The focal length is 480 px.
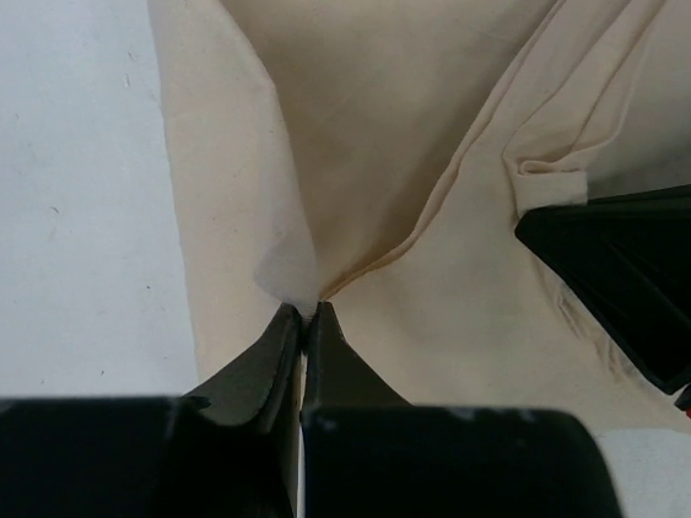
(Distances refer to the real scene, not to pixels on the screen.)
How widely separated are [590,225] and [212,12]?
192mm

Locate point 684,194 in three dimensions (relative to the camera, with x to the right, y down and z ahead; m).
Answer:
(0.113, -0.021, 0.163)

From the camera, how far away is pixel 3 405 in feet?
0.11

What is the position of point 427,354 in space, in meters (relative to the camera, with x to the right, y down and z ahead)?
(0.043, 0.050, 0.255)

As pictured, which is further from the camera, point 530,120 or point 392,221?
point 392,221

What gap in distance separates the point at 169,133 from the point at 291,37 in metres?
0.08

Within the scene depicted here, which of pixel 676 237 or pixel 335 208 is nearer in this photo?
pixel 676 237

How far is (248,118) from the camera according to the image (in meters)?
0.22

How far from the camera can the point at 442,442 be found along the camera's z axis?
0.03 meters

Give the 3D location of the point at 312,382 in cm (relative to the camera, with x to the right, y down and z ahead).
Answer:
(-0.6, 2.2, 8.5)

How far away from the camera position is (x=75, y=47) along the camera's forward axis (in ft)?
0.80

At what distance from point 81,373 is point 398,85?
0.887 feet

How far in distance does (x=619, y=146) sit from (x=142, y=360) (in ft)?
0.95

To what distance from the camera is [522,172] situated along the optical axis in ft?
0.66

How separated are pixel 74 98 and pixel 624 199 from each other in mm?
267

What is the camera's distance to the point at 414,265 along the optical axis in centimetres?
24.2

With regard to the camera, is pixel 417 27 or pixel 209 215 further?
pixel 209 215

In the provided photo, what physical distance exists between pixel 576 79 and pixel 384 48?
3.47 inches

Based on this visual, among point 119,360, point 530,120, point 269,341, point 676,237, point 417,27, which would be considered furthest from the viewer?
point 119,360

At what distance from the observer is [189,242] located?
0.28 metres

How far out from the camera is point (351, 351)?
0.330 ft

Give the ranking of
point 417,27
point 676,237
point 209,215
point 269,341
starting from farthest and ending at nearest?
point 209,215 > point 417,27 > point 676,237 > point 269,341

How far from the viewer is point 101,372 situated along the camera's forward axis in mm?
313
